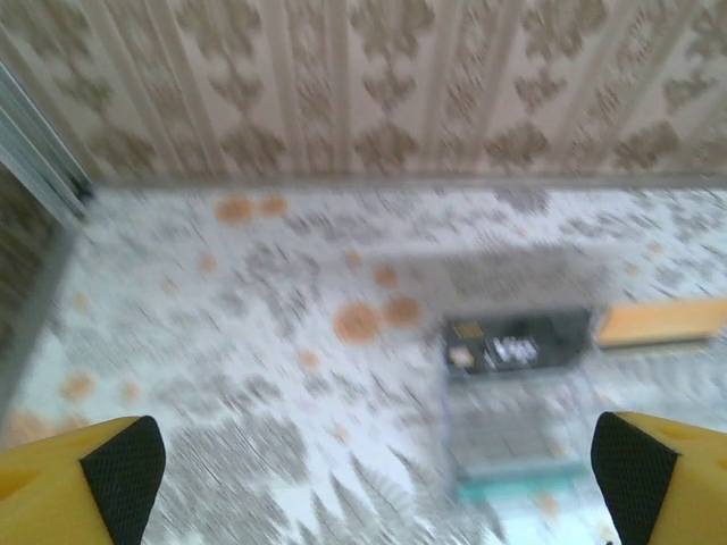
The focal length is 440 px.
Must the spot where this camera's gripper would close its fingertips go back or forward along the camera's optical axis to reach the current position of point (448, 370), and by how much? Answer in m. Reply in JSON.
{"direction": "forward", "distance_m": 0.182}

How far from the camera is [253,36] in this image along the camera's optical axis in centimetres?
37.0

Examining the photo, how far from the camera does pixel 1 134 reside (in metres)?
0.41

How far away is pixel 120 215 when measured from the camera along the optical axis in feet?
1.50

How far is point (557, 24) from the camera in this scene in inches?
14.28

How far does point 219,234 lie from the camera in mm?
443

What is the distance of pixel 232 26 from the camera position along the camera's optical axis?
36.3cm

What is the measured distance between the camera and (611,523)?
31.0cm

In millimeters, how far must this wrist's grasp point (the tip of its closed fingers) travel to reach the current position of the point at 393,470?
261

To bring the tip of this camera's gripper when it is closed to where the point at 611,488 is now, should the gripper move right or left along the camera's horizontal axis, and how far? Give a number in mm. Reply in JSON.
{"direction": "right", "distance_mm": 46}

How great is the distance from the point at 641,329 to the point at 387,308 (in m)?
0.20

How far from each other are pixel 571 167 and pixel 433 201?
172 mm

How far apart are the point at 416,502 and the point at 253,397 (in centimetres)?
14.8

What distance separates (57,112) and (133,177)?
0.09 meters

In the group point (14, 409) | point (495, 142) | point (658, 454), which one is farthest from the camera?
point (495, 142)

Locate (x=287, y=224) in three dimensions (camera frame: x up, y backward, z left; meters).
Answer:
(0.050, -0.449, 0.081)

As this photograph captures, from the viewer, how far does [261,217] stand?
45.5 centimetres

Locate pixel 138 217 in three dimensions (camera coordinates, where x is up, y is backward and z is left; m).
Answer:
(0.058, -0.455, 0.237)

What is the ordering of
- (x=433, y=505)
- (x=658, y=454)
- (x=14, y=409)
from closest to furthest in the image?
(x=658, y=454)
(x=433, y=505)
(x=14, y=409)

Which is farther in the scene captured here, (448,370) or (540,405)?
(540,405)

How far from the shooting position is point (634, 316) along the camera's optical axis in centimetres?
27.0

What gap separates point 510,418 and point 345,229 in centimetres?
23.0

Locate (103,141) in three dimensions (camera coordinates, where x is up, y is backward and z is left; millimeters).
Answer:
(139, -462, 278)

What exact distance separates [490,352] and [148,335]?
0.950ft

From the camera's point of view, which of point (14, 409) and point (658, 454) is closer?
point (658, 454)

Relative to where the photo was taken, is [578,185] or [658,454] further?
[578,185]

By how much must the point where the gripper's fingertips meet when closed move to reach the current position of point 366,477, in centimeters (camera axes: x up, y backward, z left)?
(-11.7, -23.3, 0.3)
